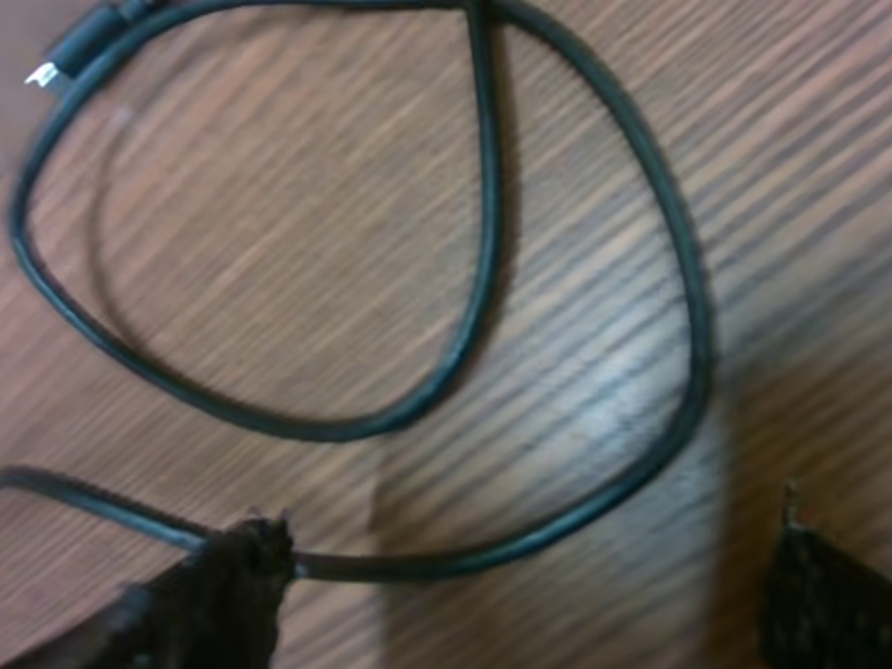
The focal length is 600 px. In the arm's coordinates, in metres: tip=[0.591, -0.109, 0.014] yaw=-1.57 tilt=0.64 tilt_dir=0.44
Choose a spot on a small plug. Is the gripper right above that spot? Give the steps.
Small plug: pixel (62, 67)
Where the gripper would land: (558, 534)
Gap right in the picture ≈ -0.139 m
Gap up in the picture ≈ 0.115 m
Picture right, in the arm's axes = (cos(yaw), sin(yaw)) = (cos(-1.57), sin(-1.57)) = (0.001, -1.000)
Picture up, in the arm's axes = (-sin(yaw), cos(yaw)) = (1.000, 0.001)
Move = gap right * picture right + gap up * picture up = -0.139 * (0.001, -1.000) + 0.115 * (1.000, 0.001) = (0.115, 0.139) m
New position = tip + move = (0.591, -0.109) + (0.115, 0.139) = (0.706, 0.030) m
Distance to move = sqrt(0.115^2 + 0.139^2) = 0.180 m
Lined up (within 0.02 m)? 0.180 >= 0.02, so no
